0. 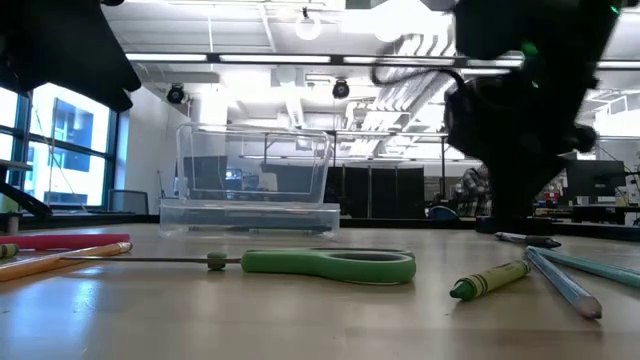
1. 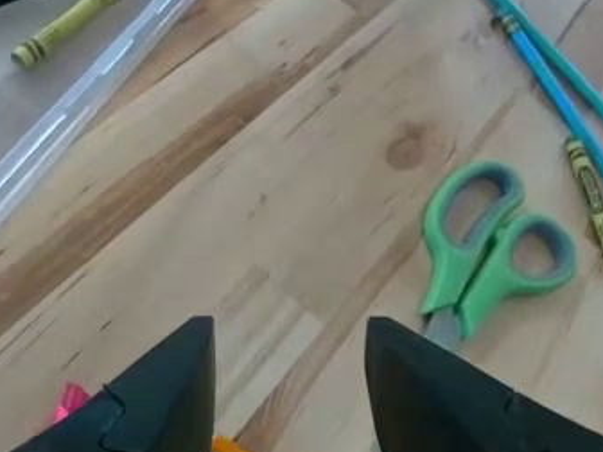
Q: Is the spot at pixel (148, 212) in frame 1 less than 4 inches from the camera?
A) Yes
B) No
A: B
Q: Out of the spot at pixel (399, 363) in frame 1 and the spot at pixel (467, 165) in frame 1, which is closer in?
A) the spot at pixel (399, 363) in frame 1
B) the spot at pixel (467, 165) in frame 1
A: A
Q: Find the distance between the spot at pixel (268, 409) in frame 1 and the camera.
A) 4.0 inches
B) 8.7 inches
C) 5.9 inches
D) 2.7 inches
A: B
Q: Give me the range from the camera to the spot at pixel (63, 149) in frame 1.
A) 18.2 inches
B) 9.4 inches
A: B
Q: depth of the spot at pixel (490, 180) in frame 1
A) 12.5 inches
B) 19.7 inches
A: A
